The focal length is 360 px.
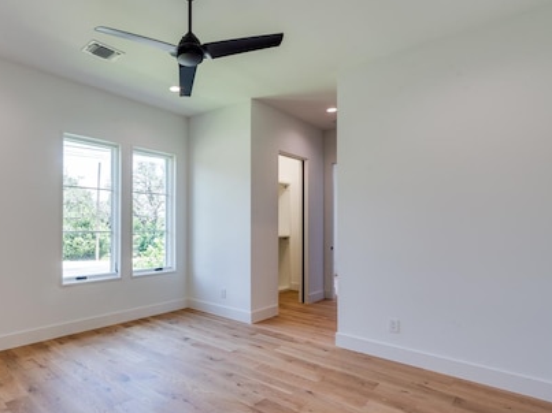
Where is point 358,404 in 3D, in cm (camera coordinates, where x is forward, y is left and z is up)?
(251, -53, -136)

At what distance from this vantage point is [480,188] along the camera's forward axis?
310cm

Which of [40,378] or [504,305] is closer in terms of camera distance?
[40,378]

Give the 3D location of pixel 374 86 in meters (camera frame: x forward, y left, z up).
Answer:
(3.60, -0.86, 1.10)

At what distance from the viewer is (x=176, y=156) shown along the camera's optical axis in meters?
4.90

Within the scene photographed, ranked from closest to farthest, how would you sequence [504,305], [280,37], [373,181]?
[280,37] < [504,305] < [373,181]

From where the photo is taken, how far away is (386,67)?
355cm

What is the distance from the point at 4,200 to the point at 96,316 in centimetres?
163

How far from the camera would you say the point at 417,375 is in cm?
309

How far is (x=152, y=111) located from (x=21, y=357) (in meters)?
3.25

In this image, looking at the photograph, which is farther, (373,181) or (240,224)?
(240,224)

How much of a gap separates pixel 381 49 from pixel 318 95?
1155 millimetres

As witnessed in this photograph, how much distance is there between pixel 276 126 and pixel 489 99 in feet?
8.14

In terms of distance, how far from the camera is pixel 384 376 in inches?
119

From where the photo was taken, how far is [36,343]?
10.4ft

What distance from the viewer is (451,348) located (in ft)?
10.3

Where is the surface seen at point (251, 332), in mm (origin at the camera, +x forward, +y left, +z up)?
(3977, 308, -1435)

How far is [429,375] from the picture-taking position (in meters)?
3.10

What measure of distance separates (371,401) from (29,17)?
379cm

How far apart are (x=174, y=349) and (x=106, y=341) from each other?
30.7 inches

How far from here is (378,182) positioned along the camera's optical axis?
353cm

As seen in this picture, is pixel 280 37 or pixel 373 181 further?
pixel 373 181

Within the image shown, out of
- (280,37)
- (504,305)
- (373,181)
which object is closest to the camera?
(280,37)
